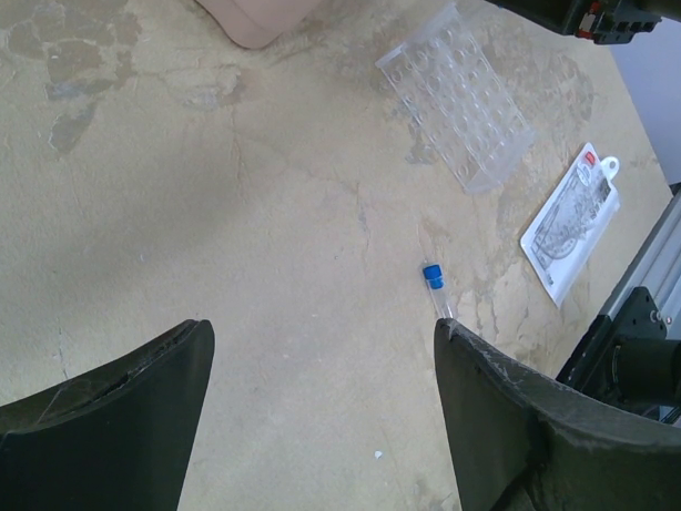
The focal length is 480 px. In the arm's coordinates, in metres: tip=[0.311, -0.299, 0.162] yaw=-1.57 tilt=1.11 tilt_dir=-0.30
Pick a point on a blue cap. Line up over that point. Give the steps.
Blue cap: pixel (432, 272)
Spot straight below the gripper: (197, 335)
Error right in the picture: about 0.172 m
Error up in the picture: about 0.050 m
Picture right, in the arm's axes = (cos(yaw), sin(yaw)) = (cos(-1.57), sin(-1.57)) = (0.001, -1.000)
Picture up, in the arm's axes = (-sin(yaw), cos(yaw)) = (1.000, 0.001)
Move = error right * picture right + error up * picture up = 0.172 * (0.001, -1.000) + 0.050 * (1.000, 0.001) = (0.050, -0.172) m
Target = tip + move = (0.311, -0.299) + (0.050, -0.172) = (0.361, -0.471) m
Length of the move = sqrt(0.050^2 + (-0.172)^2) = 0.179 m
Lined up before moving (within 0.02 m)? 0.179 >= 0.02, so no
